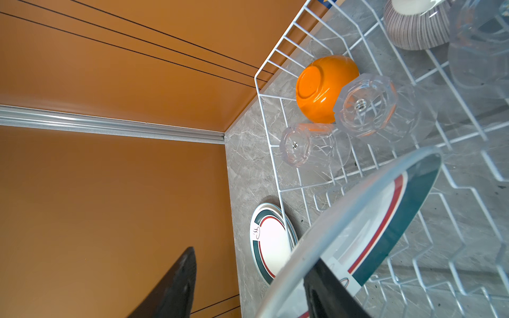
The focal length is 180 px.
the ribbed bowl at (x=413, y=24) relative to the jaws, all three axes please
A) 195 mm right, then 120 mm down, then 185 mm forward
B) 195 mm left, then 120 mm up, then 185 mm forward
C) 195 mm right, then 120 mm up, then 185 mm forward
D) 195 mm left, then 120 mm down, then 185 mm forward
C
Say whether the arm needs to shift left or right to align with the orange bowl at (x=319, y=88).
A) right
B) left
A
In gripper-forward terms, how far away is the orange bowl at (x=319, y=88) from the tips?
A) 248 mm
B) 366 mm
A
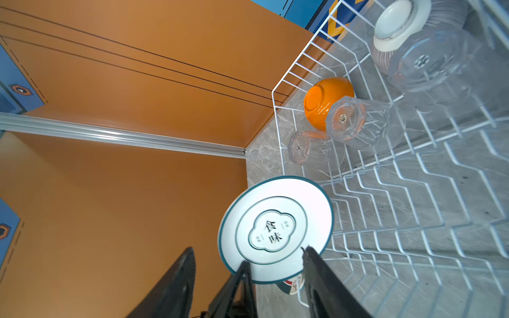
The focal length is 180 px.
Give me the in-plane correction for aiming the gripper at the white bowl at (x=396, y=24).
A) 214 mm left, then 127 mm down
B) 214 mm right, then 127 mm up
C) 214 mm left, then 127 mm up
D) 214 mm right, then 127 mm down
B
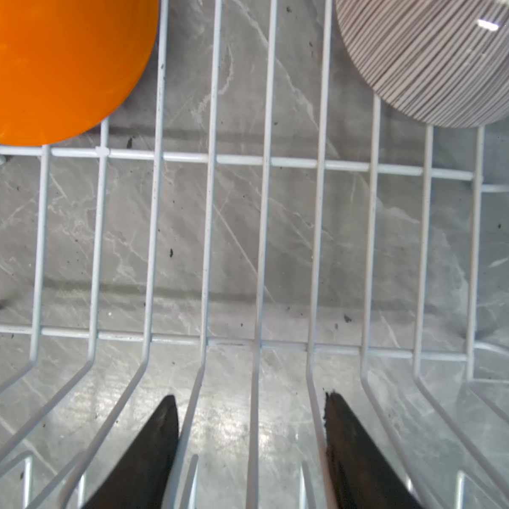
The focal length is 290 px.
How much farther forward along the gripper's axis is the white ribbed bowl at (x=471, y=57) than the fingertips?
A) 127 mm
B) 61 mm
B
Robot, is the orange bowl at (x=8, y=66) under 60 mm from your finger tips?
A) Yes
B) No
B
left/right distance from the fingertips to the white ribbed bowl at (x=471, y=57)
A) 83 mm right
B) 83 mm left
A
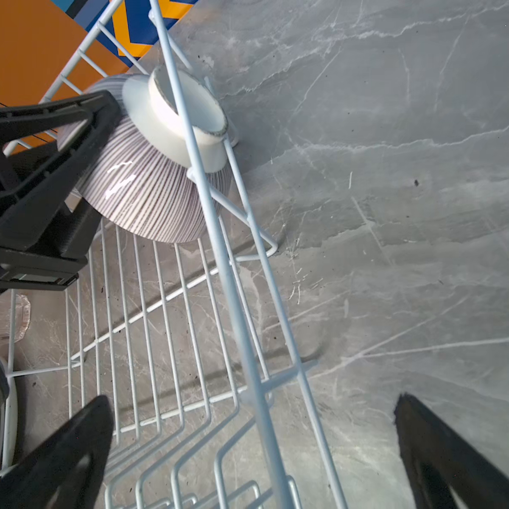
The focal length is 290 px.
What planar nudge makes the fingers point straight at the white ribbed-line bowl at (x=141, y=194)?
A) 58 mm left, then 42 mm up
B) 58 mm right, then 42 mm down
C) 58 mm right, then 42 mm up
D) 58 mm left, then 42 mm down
A
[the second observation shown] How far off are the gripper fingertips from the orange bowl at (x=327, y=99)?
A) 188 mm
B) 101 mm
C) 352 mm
C
